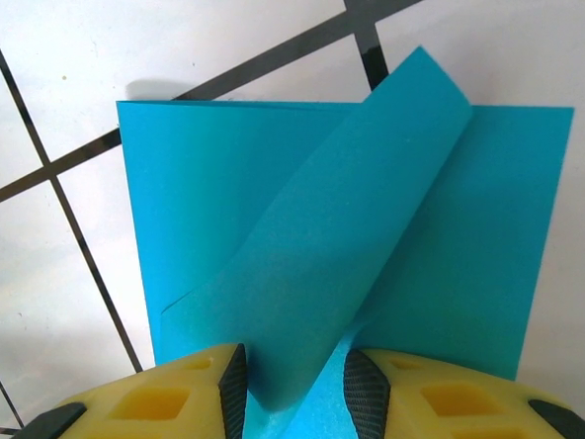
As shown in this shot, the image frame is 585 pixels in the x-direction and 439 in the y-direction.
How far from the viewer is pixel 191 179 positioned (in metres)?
0.09

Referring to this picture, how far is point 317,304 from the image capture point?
0.09 metres

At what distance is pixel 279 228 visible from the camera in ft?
0.28

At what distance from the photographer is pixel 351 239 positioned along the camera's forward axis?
0.08 meters

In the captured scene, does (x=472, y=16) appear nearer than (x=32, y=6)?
Yes

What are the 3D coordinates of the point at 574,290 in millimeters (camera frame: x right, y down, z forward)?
(49, 12, 66)

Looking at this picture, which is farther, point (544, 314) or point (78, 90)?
point (78, 90)

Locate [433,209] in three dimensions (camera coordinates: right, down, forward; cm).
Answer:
(2.6, -0.2, 7.2)

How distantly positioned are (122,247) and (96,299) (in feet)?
0.09

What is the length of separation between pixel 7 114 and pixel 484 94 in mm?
129

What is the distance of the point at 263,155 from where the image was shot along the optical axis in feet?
0.27

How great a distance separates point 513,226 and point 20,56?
0.13 m

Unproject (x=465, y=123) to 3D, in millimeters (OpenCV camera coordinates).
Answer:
(29, -16, 64)

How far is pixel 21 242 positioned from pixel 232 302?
89mm

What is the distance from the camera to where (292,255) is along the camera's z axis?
85mm

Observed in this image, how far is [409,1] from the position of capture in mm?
64

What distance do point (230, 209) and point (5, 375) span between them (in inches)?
6.16

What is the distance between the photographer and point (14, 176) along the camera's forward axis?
4.91 inches

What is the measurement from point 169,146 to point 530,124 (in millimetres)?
73

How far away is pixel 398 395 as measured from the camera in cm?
6.5
